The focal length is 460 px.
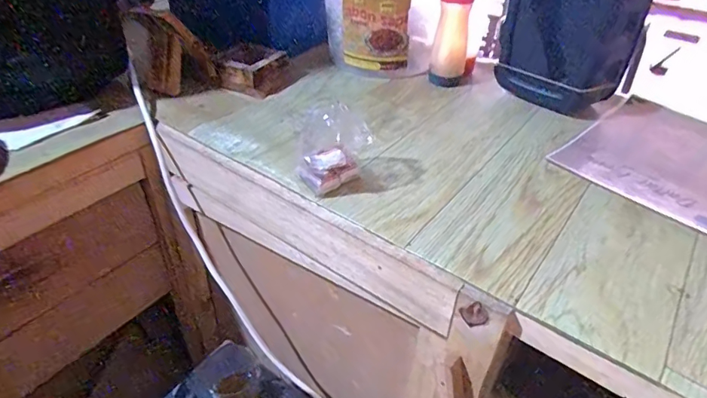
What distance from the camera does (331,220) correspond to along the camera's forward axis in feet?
1.759

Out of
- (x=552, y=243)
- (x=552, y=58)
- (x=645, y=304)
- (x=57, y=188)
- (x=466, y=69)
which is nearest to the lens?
(x=645, y=304)

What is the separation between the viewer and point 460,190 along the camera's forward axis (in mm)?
576

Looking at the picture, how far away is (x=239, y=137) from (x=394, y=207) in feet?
0.805

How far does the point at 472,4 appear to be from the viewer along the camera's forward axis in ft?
2.477

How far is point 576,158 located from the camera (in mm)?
641

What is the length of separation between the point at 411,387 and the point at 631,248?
0.321 m

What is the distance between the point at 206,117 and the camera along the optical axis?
0.665 metres

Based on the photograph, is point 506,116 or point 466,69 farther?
point 466,69

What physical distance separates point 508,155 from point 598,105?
0.224 meters

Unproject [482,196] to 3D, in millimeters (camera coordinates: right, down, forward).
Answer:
(158, -3, 571)

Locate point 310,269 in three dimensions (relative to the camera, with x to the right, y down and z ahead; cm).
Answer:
(-5.6, 9.3, 61.4)

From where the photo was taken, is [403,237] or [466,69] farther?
[466,69]

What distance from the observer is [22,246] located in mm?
586

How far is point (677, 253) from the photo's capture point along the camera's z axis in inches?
19.65

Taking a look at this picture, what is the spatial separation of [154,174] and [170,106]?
108 millimetres

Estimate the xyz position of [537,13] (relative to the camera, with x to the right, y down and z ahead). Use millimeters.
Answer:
(273, -274, 687)

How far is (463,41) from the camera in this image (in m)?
0.790

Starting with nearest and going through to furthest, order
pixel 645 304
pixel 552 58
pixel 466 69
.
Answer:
pixel 645 304 < pixel 552 58 < pixel 466 69

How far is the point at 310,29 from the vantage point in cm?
79.6

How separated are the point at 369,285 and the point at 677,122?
0.550 metres

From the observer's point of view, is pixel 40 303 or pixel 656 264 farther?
pixel 40 303

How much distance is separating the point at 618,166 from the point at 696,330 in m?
0.266
